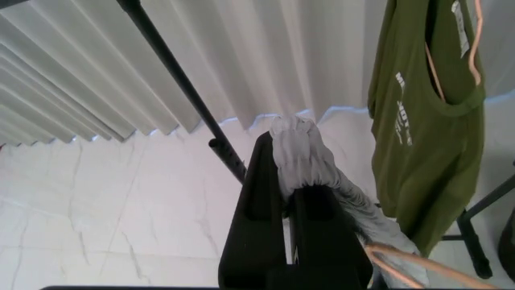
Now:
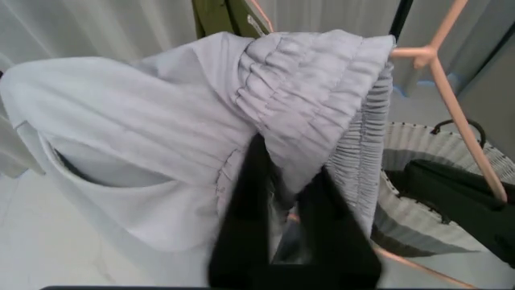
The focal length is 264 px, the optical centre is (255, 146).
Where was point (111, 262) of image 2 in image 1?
[214, 225]
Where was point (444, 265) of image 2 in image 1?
out of view
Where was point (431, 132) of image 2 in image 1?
out of view
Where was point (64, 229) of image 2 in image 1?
[179, 187]
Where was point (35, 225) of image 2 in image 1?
[158, 178]
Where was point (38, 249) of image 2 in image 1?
[159, 199]
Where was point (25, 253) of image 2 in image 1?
[150, 199]
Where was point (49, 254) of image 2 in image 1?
[167, 205]
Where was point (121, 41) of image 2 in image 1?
[251, 18]
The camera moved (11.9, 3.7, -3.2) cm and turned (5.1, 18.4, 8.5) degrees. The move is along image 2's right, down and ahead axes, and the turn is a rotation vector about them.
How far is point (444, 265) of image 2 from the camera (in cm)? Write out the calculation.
Same point in image 1: out of view, so can't triangulate
Estimated depth ≈ 110.5 cm
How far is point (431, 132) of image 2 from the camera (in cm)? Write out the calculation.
Same point in image 1: out of view, so can't triangulate
Estimated depth ≈ 90.9 cm
